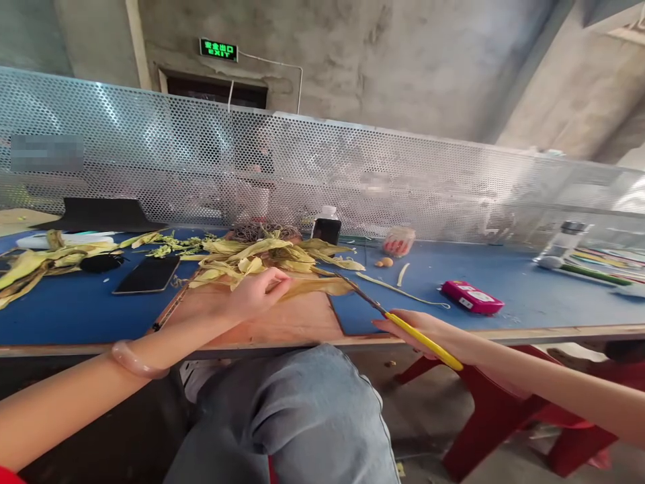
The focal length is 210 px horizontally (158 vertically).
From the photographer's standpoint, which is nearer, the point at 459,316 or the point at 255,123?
the point at 459,316

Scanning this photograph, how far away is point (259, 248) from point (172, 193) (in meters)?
0.460

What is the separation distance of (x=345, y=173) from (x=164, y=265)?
0.664 metres

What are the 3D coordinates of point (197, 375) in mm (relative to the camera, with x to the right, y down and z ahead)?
(-277, 392, 445)

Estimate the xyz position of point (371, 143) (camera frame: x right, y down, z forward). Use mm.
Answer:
(159, -430, 729)

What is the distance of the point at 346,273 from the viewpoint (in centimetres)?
54.6

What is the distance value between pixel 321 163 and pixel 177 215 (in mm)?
561

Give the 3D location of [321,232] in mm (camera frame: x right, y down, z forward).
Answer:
(-13, -77, 1274)

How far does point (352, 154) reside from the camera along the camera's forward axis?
735mm

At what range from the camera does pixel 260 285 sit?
286 mm

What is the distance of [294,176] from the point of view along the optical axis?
29.30 inches

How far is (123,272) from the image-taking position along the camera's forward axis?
0.390 meters

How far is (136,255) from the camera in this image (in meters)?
0.451

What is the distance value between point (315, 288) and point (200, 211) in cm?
64.6

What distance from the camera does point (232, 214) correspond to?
0.768 metres

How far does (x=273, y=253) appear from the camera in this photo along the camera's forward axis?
0.600 metres

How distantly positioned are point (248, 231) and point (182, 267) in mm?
287

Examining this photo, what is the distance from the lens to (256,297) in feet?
0.931

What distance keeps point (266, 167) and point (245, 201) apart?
17.0 cm

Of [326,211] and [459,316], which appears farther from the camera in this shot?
[326,211]
